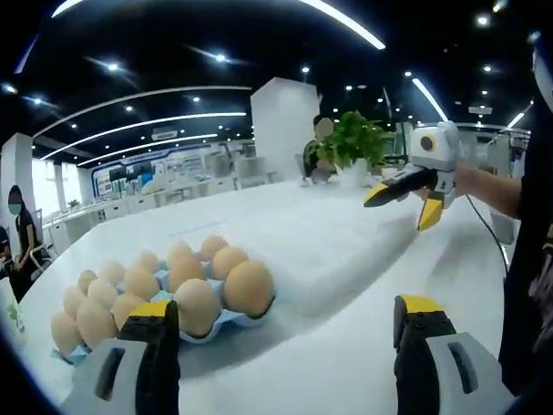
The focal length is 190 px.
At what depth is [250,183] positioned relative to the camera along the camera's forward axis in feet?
9.847

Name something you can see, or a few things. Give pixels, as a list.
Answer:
- egg tray (221,323)

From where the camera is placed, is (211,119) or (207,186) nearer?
(207,186)

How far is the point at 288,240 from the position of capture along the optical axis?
0.254 m

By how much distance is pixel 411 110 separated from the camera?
3.944 meters

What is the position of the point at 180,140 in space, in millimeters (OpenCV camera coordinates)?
(-2946, -2074, 5169)

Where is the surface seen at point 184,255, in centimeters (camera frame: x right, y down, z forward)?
(-10.4, 5.4, 19.5)

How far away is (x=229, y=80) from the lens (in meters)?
3.234

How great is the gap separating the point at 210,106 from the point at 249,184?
283.7cm

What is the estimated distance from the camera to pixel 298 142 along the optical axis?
3.358m

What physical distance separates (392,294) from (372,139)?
0.717 meters

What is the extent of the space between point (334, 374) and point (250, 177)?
3062 mm

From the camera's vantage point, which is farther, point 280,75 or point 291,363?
point 280,75

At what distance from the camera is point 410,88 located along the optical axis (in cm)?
306.1

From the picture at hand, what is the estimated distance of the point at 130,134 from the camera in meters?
4.316

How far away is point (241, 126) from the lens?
5.228 metres

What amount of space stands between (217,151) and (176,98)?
7.119 feet

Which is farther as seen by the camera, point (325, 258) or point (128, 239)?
point (128, 239)
